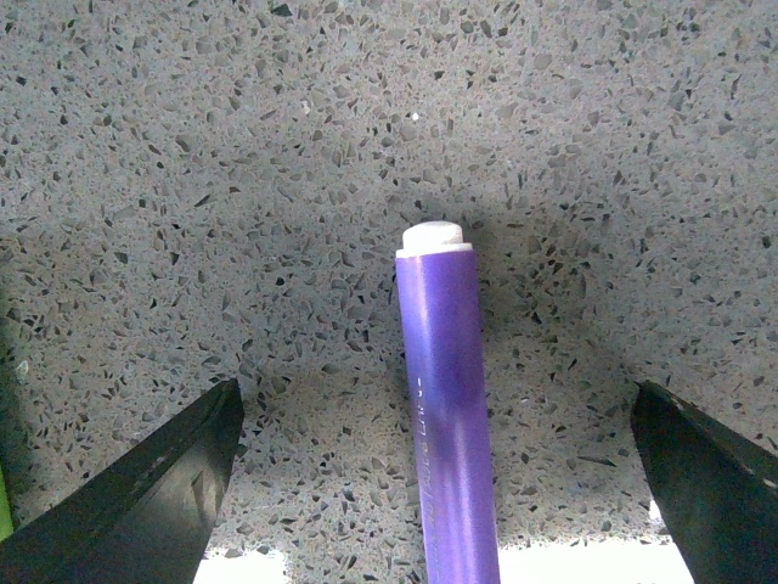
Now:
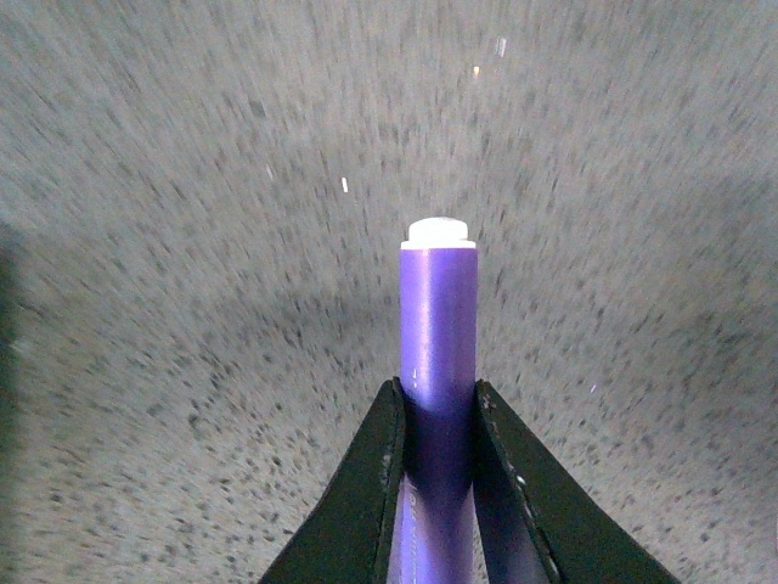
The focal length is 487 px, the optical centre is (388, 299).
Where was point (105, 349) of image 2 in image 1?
[121, 369]
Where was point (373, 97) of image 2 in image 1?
out of view
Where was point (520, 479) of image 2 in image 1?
on the gripper
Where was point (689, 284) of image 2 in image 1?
out of view
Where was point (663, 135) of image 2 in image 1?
out of view
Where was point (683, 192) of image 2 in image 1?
out of view
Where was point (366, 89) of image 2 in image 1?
out of view
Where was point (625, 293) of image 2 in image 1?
out of view
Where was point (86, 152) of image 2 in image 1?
[61, 106]
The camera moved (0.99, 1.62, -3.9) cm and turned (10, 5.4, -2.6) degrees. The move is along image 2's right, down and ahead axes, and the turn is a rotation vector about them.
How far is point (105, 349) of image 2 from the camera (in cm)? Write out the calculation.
Match in image 1: (121, 369)
Lens distortion: small
Corrected for the turn = (121, 369) rotated by (-10, -5.4, 2.6) degrees = (40, 451)
Disparity in y = 451 - 349 = 102 px
Pixels from centre = 451 - 299 = 152 px
Depth = (focal length * move down - pixels from centre * move ahead) / disparity = (487 * 1.62 - 152 * (-3.9)) / 102 = (788.94 - (-592.8)) / 102 = 1381.74 / 102 = 13.5 cm
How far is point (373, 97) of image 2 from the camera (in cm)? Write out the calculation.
Match in image 1: out of view, so can't triangulate
Estimated depth ≈ 15.3 cm
